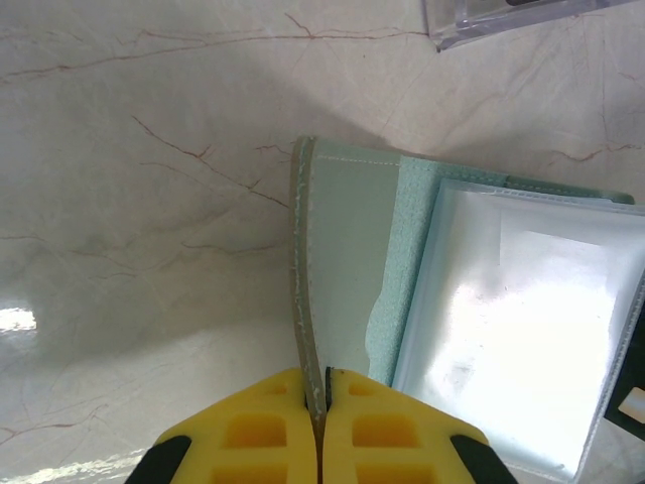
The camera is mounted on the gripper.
whats closer to the camera point 80,147 or point 563,231
point 80,147
whats closer to the camera point 103,86 or point 91,442
point 103,86
Estimate the distance that separates point 277,27 and point 80,147.
51 mm
Where along the depth axis is point 277,27, counting from the camera?
91 mm
Point 91,442 and point 103,86: distance?
90 mm
